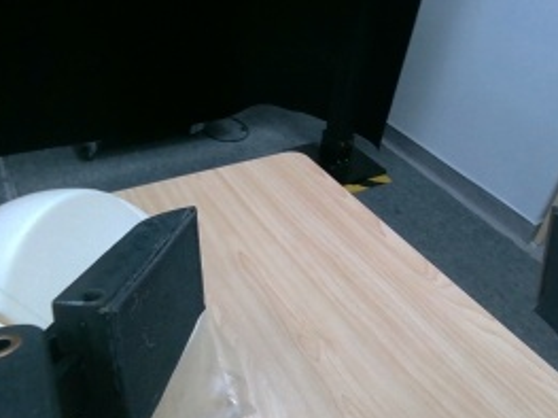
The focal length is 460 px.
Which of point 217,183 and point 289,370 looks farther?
point 217,183

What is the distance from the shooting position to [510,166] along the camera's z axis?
1497 millimetres

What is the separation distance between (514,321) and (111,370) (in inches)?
55.03

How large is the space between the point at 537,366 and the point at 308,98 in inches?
59.21

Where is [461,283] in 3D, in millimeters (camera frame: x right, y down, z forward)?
(557, 227, 1354)

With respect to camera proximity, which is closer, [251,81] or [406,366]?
[406,366]

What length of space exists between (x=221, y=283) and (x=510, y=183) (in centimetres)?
136.0

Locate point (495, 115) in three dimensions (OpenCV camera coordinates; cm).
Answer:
(73.6, -31.8, 148.9)

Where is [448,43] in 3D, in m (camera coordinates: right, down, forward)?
(0.604, -0.590, 1.572)

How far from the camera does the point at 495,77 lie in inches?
56.99

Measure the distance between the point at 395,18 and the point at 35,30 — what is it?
3.316 feet

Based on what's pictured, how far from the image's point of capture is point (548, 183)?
139.1cm

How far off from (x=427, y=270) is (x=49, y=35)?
1212 mm

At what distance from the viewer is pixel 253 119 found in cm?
208.1

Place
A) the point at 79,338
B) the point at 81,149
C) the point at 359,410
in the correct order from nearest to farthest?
the point at 79,338, the point at 359,410, the point at 81,149

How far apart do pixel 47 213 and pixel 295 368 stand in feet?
0.811

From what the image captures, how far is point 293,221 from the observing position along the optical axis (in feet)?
1.831

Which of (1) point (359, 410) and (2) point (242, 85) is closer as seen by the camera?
(1) point (359, 410)

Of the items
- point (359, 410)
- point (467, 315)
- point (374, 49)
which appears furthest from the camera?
point (374, 49)

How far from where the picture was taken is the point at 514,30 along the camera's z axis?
134.4cm

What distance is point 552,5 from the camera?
48.17 inches

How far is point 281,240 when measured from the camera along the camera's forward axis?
1.734ft

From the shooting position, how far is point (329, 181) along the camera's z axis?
0.634m
